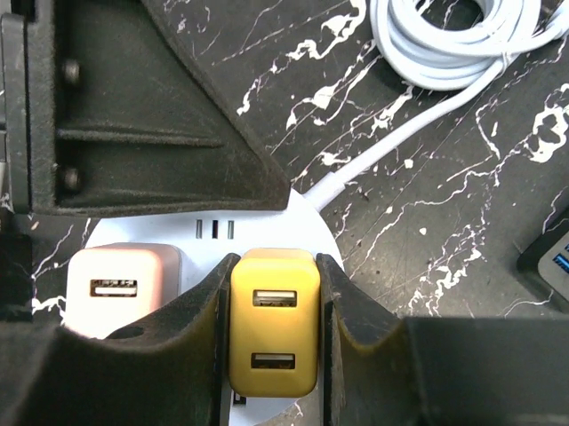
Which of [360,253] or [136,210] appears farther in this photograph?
[360,253]

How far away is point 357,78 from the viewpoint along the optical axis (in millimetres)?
287

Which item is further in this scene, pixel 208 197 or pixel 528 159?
pixel 528 159

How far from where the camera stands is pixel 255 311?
0.11 meters

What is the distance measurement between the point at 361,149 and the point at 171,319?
22.0cm

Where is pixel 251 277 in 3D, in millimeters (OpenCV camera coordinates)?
(-9, 18, 110)

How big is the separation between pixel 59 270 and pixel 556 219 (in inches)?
13.97

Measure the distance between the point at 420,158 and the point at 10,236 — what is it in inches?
12.05

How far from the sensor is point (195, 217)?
6.08 inches

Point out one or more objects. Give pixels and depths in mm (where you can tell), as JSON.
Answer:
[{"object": "yellow USB plug", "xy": [274, 319], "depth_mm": 109}, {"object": "coiled white cable", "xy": [455, 35]}, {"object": "pink plug", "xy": [124, 286], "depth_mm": 114}]

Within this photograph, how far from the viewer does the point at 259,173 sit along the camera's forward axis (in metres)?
0.14

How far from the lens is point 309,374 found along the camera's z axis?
109 millimetres

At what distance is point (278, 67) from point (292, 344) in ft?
0.79

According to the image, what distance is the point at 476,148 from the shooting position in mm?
264

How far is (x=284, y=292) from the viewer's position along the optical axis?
0.11 metres

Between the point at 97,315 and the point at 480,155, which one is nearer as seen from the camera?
the point at 97,315

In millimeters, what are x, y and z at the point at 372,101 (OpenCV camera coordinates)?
(65, -82, 282)

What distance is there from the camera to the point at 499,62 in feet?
0.80
